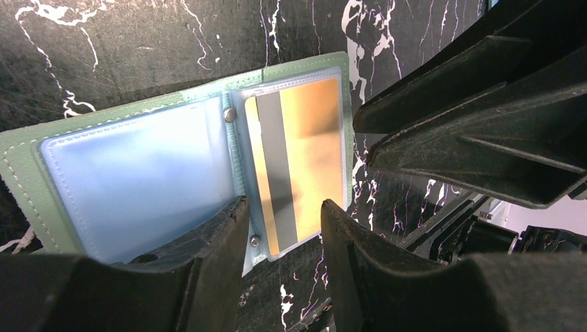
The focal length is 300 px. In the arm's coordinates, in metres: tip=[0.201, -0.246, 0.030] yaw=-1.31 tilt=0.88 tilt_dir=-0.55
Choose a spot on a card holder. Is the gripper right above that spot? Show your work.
Card holder: pixel (138, 176)
Going straight down, the gripper lands at: (280, 202)
Error right in the image ≈ -0.062 m
Error up in the image ≈ 0.026 m
Image right, in the arm's axes = (cos(yaw), sin(yaw)) = (cos(-1.31), sin(-1.31)) = (0.258, -0.966)
Image up, in the arm's axes = (-sin(yaw), cos(yaw)) = (0.966, 0.258)
Move = error right × image right + error up × image up = -0.062 × (0.258, -0.966) + 0.026 × (0.966, 0.258) = (0.009, 0.067) m
Goal = tip + move = (0.201, -0.246) + (0.009, 0.067) = (0.210, -0.179) m
Distance to move = √(0.009² + 0.067²) = 0.068 m
Lined up (within 0.02 m)? 0.068 ≥ 0.02, so no
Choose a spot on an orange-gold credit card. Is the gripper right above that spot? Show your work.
Orange-gold credit card: pixel (304, 151)
Going straight down, the gripper lands at: (280, 202)
Error right in the image ≈ 0.015 m
Error up in the image ≈ 0.024 m
Image right, in the arm's axes = (cos(yaw), sin(yaw)) = (cos(-1.31), sin(-1.31)) = (0.258, -0.966)
Image up, in the arm's axes = (-sin(yaw), cos(yaw)) = (0.966, 0.258)
Move = error right × image right + error up × image up = 0.015 × (0.258, -0.966) + 0.024 × (0.966, 0.258) = (0.027, -0.008) m
Goal = tip + move = (0.201, -0.246) + (0.027, -0.008) = (0.228, -0.254) m
Distance to move = √(0.027² + (-0.008)²) = 0.028 m
Lined up (within 0.02 m)? 0.028 ≥ 0.02, so no
